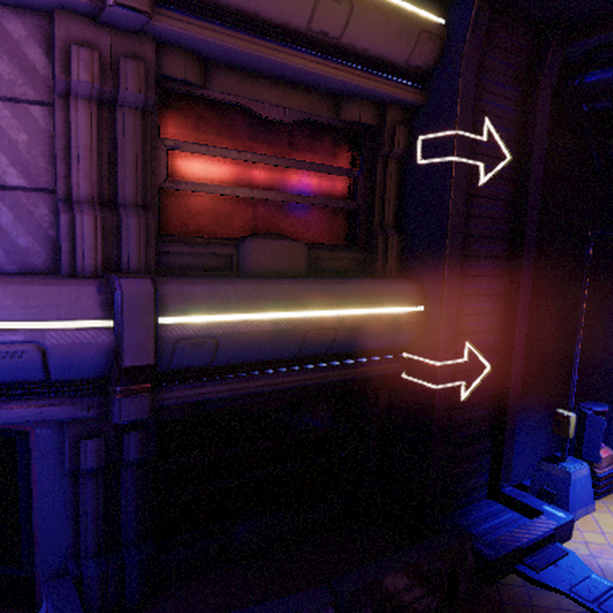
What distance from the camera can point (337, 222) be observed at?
9.19 m

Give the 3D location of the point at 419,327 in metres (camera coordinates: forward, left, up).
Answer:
(8.90, -2.03, -0.37)

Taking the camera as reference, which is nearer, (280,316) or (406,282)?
(280,316)

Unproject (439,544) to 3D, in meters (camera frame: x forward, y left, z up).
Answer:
(7.53, -2.03, -3.58)

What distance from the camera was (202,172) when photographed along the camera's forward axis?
7845 mm

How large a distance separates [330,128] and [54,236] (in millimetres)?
4636

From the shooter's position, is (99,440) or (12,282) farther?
(99,440)

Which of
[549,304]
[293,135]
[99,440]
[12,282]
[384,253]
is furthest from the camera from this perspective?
[549,304]

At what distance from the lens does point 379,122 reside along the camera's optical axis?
898cm

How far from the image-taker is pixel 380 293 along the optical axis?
27.6 ft

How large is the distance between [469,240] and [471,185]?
0.95 meters

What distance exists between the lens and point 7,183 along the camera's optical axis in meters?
6.56

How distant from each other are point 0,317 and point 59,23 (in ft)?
11.0

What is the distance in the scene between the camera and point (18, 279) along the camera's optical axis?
6072mm

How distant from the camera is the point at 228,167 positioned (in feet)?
26.4

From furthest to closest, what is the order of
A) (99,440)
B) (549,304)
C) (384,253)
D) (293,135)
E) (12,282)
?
(549,304)
(384,253)
(293,135)
(99,440)
(12,282)

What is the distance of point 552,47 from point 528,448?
824 cm

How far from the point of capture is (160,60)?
703 cm

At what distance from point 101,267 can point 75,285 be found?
1.92 feet

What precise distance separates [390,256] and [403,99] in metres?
2.62

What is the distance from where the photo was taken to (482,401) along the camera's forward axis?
32.2 feet

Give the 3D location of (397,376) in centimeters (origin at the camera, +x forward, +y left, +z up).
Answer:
(958, -175, -131)

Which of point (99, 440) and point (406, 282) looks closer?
point (99, 440)
